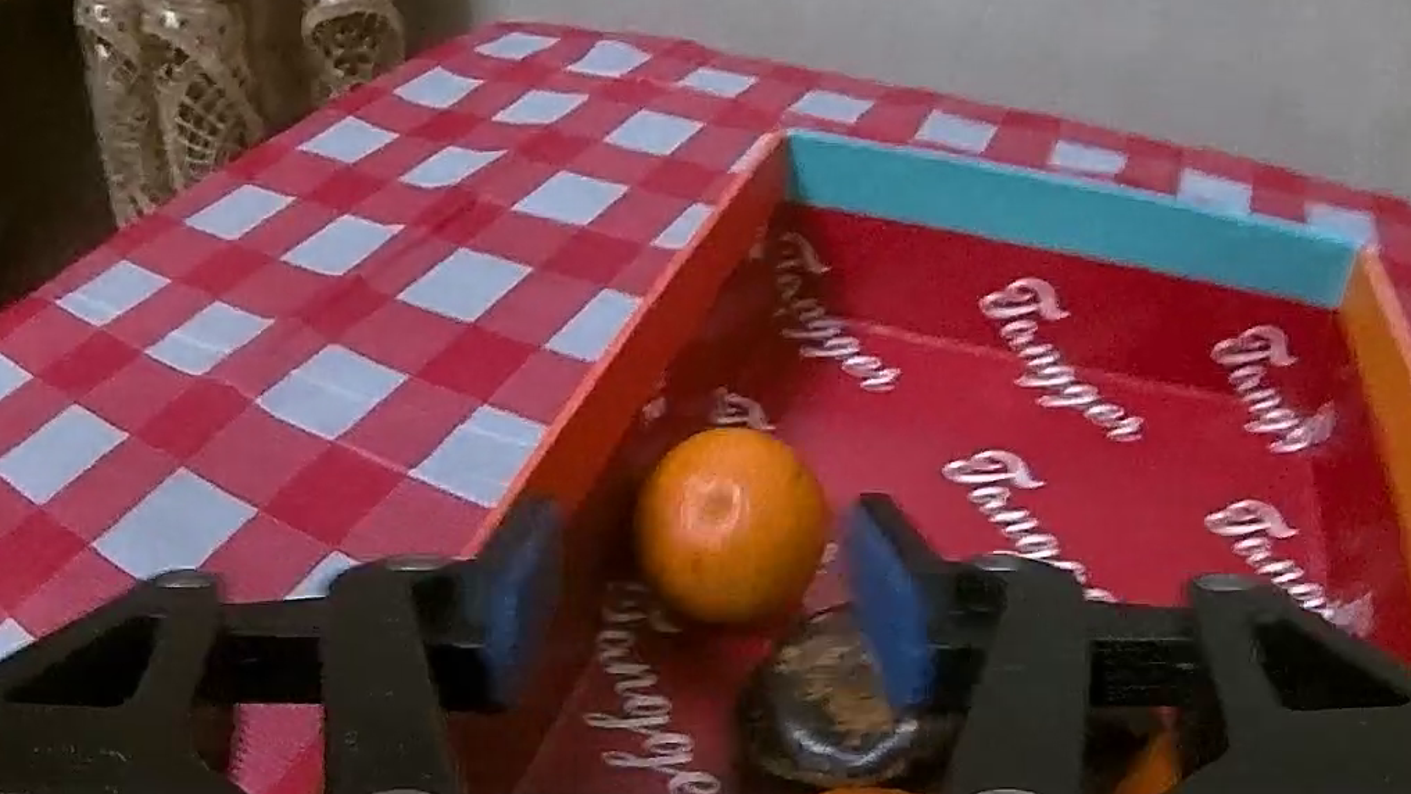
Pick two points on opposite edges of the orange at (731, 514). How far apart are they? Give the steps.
Physical size: about 3.7 cm
Opposite edges: (731, 428), (731, 622)
Size in pixels = 622 - 428 = 194 px
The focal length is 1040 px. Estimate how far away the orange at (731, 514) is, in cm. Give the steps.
Distance = focal length * physical size / size in pixels = 1040 * 3.7 / 194 = 19.8 cm
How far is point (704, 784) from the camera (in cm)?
17.4
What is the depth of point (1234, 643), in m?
0.081
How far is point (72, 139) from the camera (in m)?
0.619
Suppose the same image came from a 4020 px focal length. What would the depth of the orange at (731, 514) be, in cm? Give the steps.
Distance = focal length * physical size / size in pixels = 4020 * 3.7 / 194 = 76.7 cm
